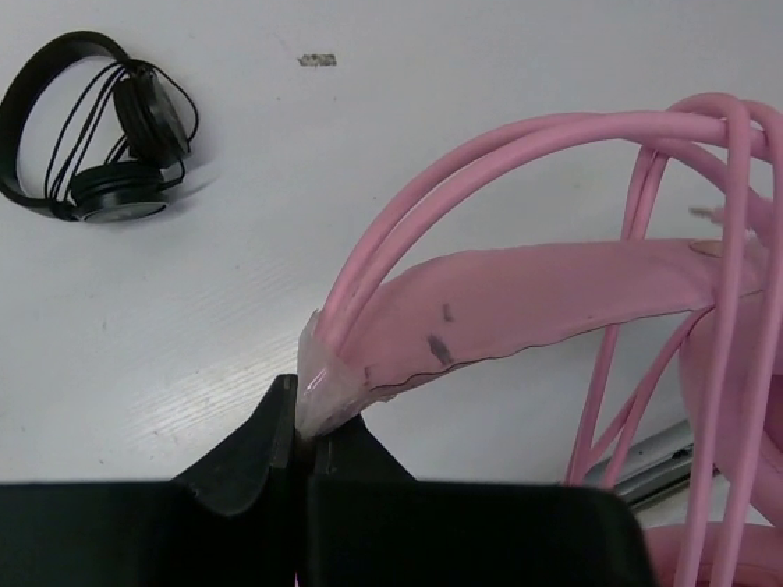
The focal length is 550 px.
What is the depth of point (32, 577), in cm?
3.1
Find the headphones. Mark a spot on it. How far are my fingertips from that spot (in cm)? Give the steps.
Where the fingertips would meet: at (314, 391), depth ≈ 14.9 cm
Headphones: at (112, 191), depth ≈ 39.2 cm
Ahead = object depth - fingertip depth = 39.2 - 14.9 = 24.3 cm
Right of the fingertips ≈ -15.6 cm
Down from the fingertips ≈ -11.6 cm
Straight-line distance = sqrt(ahead^2 + right^2 + down^2) = sqrt(24.3^2 + (-15.6)^2 + (-11.6)^2) = 31.1 cm
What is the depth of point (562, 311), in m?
0.113
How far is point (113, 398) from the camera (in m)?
0.443
